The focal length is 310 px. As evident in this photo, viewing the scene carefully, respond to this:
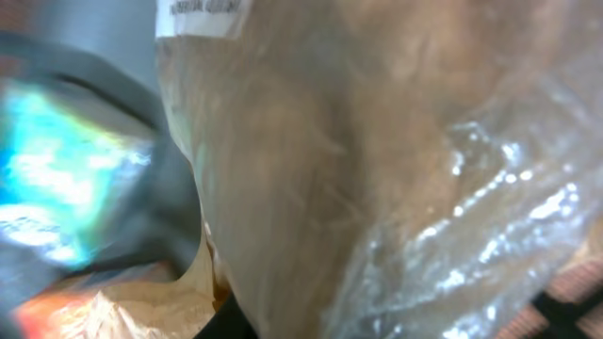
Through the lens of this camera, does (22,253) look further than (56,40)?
Yes

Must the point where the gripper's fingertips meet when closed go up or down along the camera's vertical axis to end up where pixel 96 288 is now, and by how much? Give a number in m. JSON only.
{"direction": "down", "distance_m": 0.029}

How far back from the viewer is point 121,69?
5.56 inches

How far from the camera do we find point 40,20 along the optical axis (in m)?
0.122

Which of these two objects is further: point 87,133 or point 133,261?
point 133,261

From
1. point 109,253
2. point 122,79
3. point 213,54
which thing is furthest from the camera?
point 109,253

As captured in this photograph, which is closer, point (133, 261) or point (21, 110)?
point (21, 110)

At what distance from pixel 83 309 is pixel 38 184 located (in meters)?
0.067

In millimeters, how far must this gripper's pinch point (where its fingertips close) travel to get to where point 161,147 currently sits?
98

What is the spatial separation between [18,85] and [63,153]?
0.033 metres

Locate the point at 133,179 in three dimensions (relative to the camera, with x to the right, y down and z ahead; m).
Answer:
(-0.079, 0.004, 0.142)

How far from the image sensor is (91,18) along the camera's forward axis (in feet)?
0.429

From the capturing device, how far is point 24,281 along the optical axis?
0.188 metres

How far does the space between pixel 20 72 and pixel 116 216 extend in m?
0.072

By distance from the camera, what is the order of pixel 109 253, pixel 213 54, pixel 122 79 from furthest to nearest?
pixel 109 253 → pixel 122 79 → pixel 213 54

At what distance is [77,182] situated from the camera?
13.3 cm

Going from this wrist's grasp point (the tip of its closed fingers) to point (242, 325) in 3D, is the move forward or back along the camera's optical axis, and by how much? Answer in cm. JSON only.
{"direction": "back", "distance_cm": 3.7}

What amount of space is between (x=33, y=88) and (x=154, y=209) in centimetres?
7.4

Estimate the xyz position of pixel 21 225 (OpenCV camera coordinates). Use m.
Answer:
(-0.135, 0.026, 0.145)

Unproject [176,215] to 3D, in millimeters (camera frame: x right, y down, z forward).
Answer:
(-67, 24, 164)

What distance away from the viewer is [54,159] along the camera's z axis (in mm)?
130

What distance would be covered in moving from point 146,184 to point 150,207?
1.6cm

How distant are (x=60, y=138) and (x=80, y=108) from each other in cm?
1.5

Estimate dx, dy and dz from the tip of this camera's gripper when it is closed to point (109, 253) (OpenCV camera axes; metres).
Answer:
(-0.109, 0.014, 0.078)

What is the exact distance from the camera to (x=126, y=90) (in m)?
0.144

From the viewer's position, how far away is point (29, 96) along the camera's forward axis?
12.5 cm

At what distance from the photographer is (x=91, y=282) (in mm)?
166
